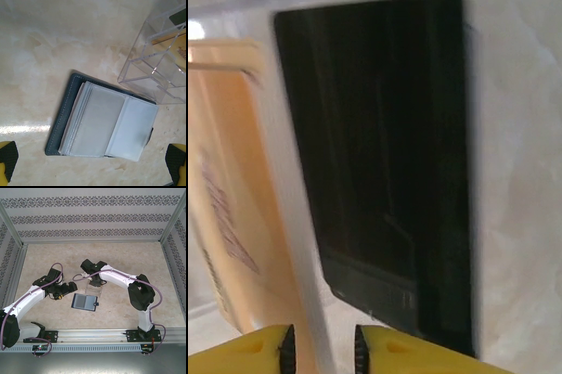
How far forward is the gold card at pixel (231, 234), measured from the fingertips along where the gripper points in cm? Round it.
Answer: 2 centimetres
Relative to where the hand is now, is the gold card at pixel (231, 234) left or right?
Answer: left
